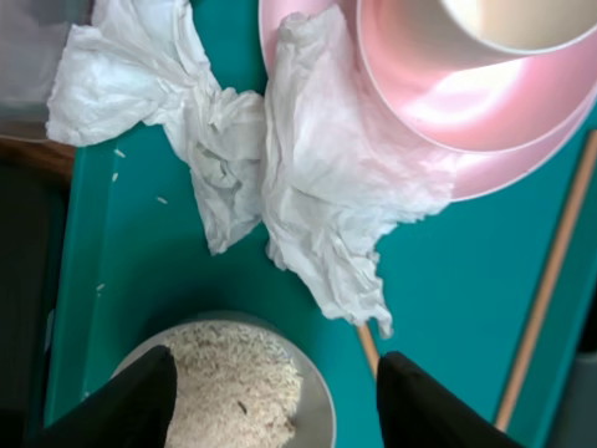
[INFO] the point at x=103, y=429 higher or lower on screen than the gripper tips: lower
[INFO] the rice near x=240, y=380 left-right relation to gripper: left
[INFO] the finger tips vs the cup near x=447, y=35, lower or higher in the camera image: lower
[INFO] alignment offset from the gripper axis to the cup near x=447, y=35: 6 cm right, 7 cm up
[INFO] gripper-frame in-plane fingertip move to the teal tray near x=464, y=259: 11 cm right, 5 cm down
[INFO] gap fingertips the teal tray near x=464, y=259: 19 cm
